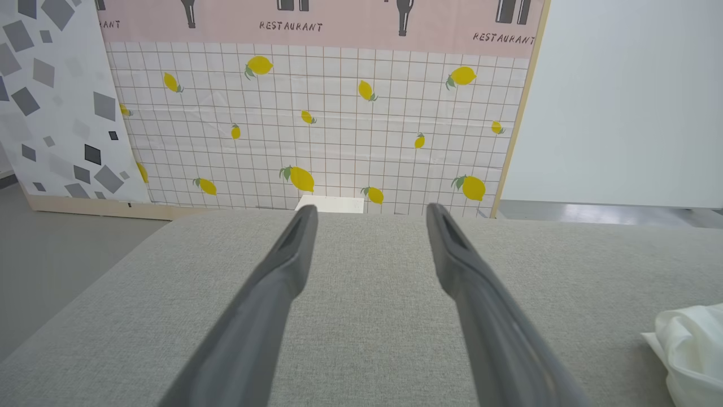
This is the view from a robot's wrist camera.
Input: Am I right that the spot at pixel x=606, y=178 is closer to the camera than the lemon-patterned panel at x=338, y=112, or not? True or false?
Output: false
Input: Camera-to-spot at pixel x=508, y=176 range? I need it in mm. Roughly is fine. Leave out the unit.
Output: 1069
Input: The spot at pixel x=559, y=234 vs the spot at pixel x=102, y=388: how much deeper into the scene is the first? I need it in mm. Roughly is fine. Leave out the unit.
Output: 198
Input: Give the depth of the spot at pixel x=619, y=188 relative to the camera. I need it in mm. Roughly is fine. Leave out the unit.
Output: 1073
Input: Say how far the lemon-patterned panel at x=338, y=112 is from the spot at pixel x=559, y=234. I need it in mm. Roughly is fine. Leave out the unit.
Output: 639
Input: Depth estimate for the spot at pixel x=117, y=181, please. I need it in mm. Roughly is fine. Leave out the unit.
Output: 957
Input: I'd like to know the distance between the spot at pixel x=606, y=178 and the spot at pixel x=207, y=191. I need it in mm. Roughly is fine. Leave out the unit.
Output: 1503
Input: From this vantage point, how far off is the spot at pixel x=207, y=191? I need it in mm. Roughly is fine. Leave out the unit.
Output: 966
